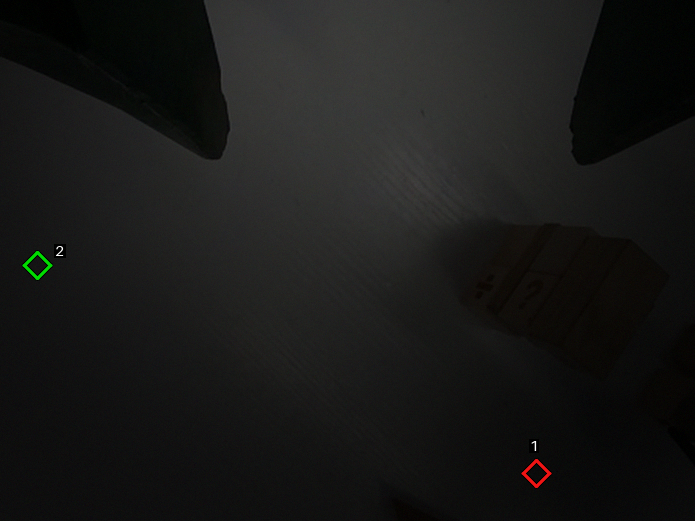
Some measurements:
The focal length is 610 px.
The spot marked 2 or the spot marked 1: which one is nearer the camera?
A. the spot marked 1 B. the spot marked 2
B
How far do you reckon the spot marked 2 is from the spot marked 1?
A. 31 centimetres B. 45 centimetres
A
